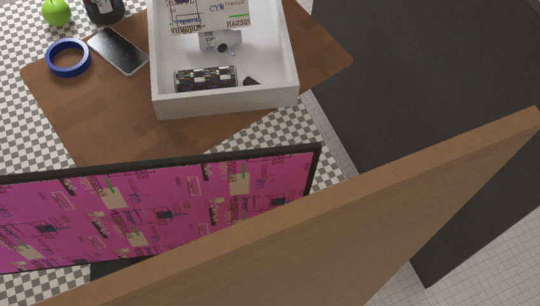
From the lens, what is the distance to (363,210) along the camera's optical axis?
0.475 m

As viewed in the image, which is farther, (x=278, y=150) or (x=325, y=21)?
(x=325, y=21)

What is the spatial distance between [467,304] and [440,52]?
2.964 ft

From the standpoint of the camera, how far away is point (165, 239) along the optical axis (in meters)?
0.752

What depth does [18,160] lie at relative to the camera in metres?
1.009

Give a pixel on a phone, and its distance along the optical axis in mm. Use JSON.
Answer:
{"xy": [118, 51], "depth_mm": 1137}

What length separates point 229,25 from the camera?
1105mm

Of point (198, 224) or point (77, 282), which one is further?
point (77, 282)

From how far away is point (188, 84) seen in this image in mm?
1054

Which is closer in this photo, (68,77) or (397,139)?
(68,77)

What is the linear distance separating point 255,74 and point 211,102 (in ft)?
0.477

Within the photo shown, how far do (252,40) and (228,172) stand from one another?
2.157ft

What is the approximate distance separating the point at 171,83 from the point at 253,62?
0.622 ft

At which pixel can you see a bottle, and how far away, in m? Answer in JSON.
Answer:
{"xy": [219, 38], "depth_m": 1.124}

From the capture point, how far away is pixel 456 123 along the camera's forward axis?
3.827 feet

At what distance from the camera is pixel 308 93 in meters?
1.987

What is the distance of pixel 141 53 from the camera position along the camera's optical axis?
44.75 inches

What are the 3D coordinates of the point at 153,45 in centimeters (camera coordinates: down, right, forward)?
(-22.7, -24.8, 106.5)

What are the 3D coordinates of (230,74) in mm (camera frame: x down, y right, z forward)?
(-166, -84, 1063)
